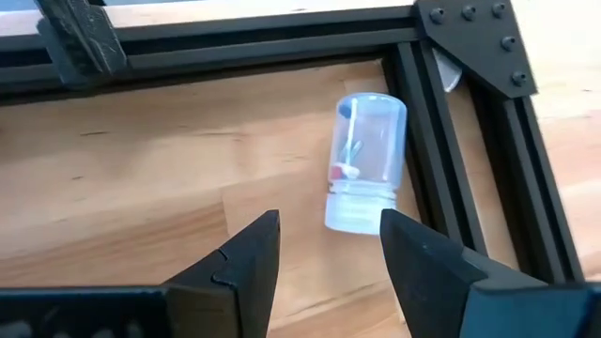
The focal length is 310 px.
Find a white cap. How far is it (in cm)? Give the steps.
Pixel: (353, 210)
Edges: (358, 233), (361, 196)
Apparent size = sqrt((361 - 358)**2 + (233 - 196)**2) = 37 px
True size ~ 1.7 cm
Depth = focal length * true size / apparent size = 310 * 1.7 / 37 = 14.2 cm
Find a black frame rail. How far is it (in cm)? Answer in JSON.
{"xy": [53, 60], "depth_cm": 11.5}
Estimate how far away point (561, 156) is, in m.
0.20
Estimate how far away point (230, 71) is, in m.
0.15
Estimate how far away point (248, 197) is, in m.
0.15
